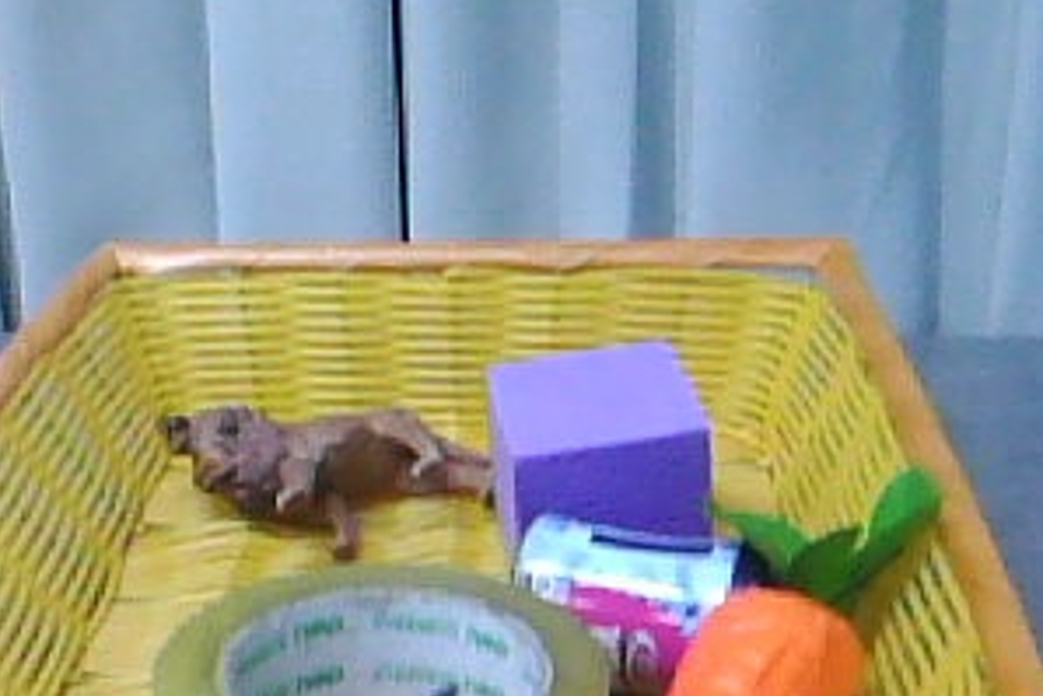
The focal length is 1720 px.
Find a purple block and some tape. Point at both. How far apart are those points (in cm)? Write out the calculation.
Purple block: pixel (596, 428), depth: about 51.0 cm
Tape: pixel (302, 673), depth: about 45.1 cm
Offset in the image plane: about 10.6 cm
Depth offset = 51.0 - 45.1 = 5.9 cm
Distance = sqrt(offset in the image plane^2 + depth offset^2) = sqrt(10.6^2 + 5.9^2) = 12.1 cm
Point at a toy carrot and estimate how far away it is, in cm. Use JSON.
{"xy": [768, 673], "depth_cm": 40.1}
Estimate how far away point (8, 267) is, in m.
0.828
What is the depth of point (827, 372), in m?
0.582
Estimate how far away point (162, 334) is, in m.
0.641
